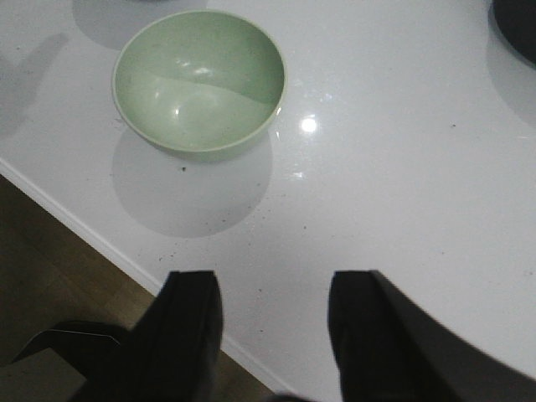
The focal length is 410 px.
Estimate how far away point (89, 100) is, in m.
0.38
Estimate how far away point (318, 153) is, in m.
0.36
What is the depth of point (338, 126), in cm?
37.3
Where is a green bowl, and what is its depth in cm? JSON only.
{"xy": [198, 81], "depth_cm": 37.0}
